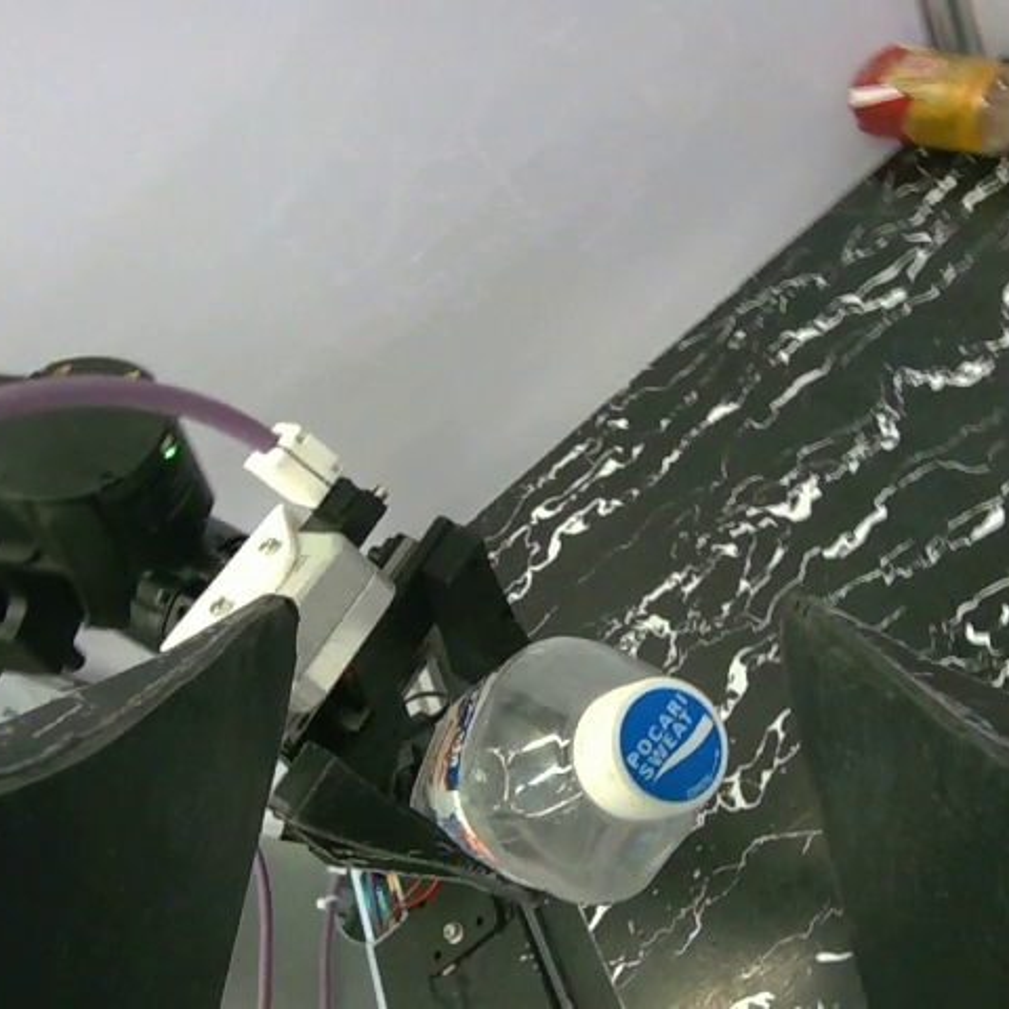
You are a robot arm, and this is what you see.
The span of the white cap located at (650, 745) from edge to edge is 3 centimetres.
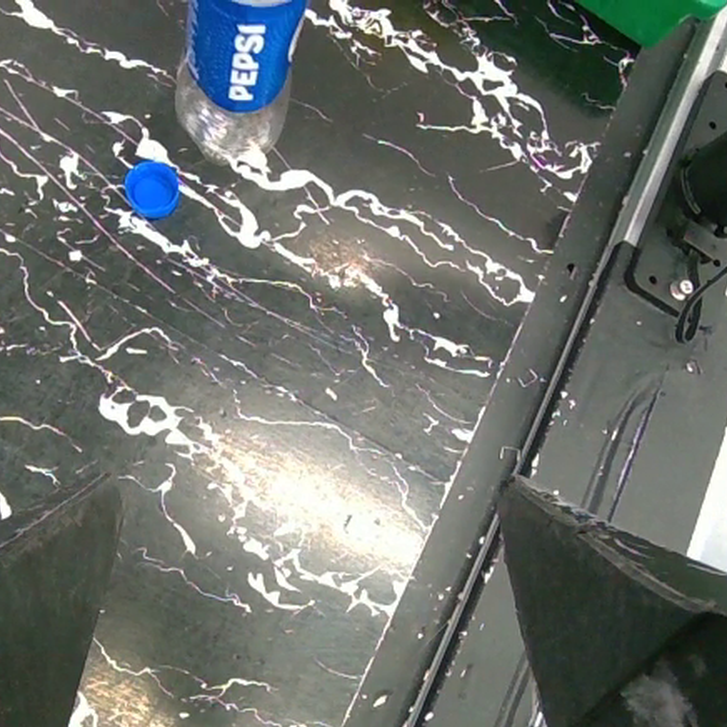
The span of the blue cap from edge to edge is 3 centimetres.
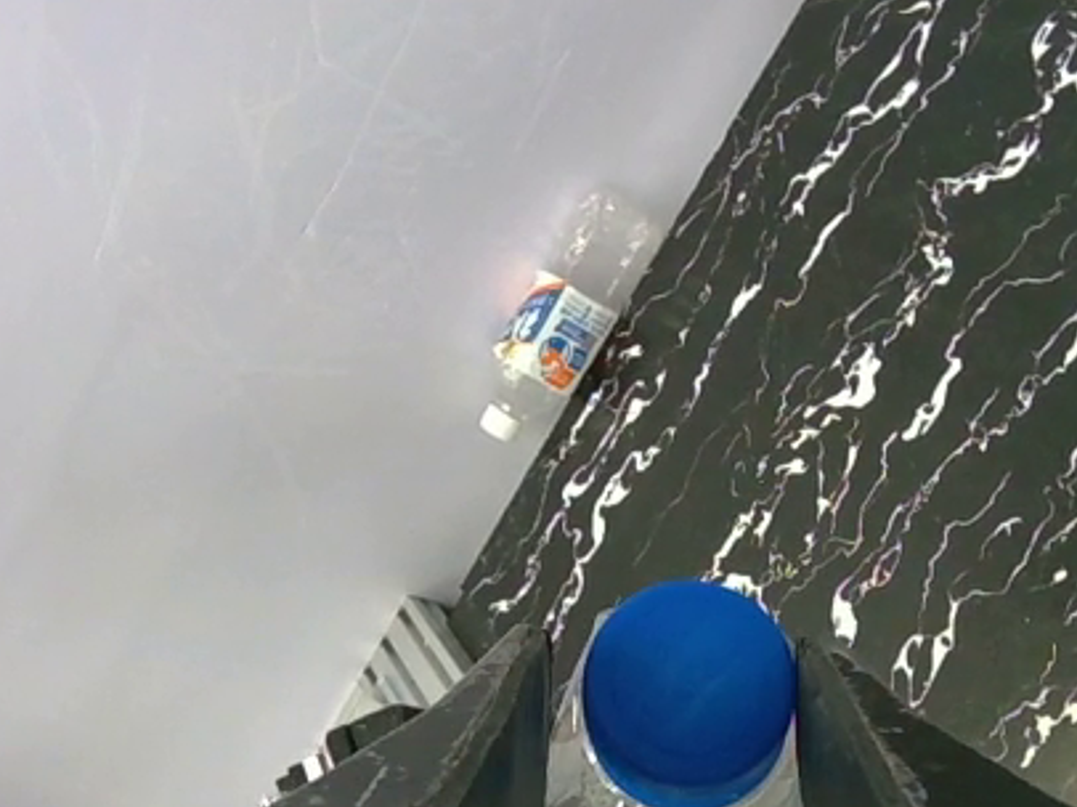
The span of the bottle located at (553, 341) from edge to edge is 6 centimetres.
